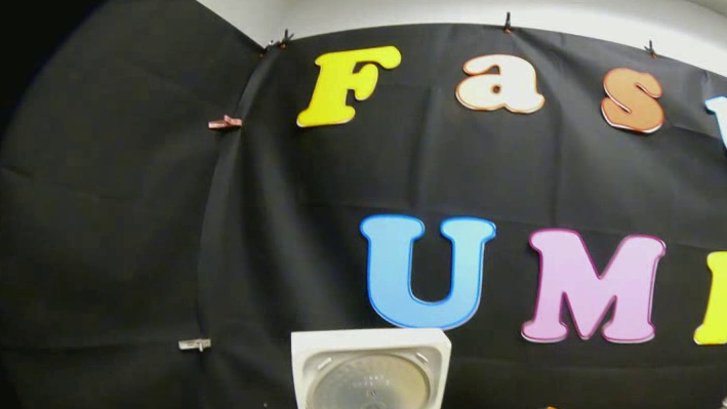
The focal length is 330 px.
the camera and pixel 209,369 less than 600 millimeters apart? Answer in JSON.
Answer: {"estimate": false}
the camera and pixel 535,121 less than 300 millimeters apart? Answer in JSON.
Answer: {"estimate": false}
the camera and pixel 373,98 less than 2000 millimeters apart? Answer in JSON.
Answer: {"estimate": true}
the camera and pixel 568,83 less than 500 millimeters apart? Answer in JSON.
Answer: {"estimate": false}
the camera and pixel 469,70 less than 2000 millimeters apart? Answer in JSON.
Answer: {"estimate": true}
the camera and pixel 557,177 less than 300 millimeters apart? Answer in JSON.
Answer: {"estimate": false}
